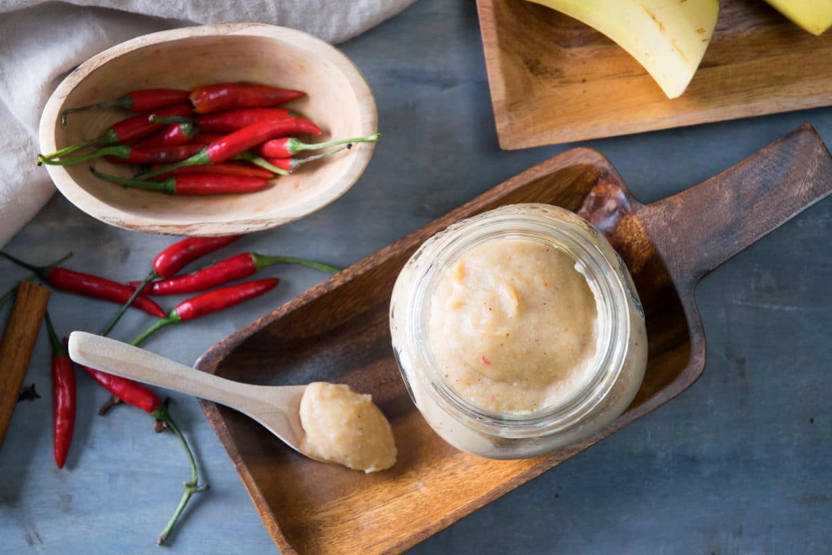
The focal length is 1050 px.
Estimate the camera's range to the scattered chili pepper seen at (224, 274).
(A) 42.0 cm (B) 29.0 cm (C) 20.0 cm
A
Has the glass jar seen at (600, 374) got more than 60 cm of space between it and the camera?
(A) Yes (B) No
B
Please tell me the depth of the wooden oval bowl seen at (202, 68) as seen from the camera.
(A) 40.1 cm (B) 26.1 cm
A
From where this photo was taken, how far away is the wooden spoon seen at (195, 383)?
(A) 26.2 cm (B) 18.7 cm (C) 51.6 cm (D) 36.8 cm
D
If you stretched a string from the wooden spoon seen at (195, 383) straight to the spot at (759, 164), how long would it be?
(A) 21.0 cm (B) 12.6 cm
A
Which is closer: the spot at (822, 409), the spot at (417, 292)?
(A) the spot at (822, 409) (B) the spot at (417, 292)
B
